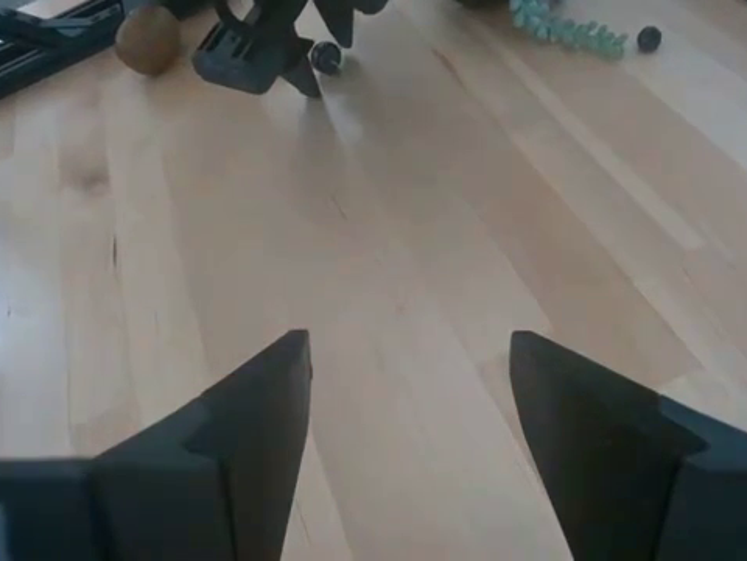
fingertips to the dark berry at x=648, y=39 along approach axis = 272 mm
TCP line-up move for the dark berry at x=648, y=39 = 180 mm to the right / 87 mm up
